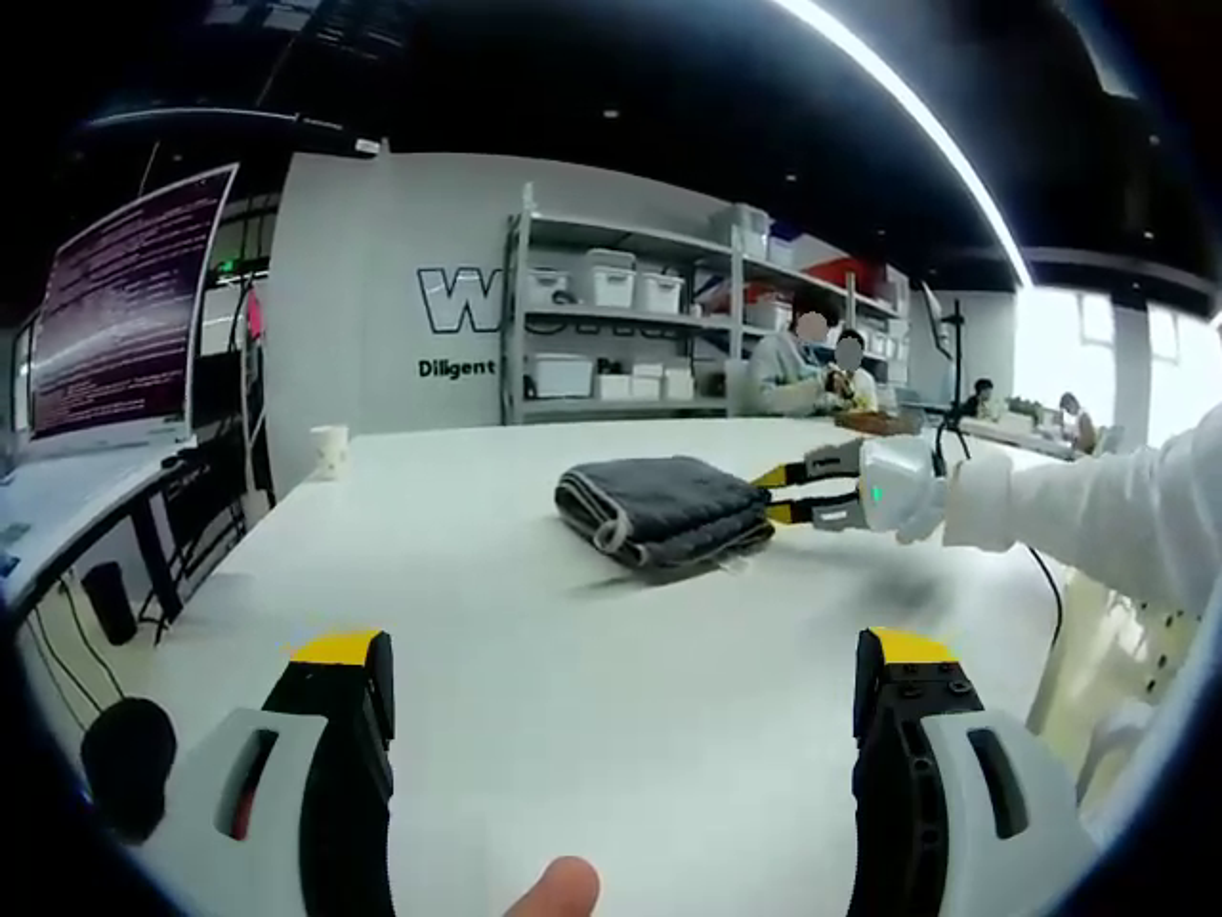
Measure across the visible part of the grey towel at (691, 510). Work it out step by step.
Real span: about 20.5 cm
Edges: (564, 517), (765, 507)
Apparent span = sqrt((765 - 564)^2 + (517 - 507)^2) = 201 px
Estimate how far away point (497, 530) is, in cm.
41.6
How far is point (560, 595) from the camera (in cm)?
30.1
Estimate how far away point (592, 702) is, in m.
0.191
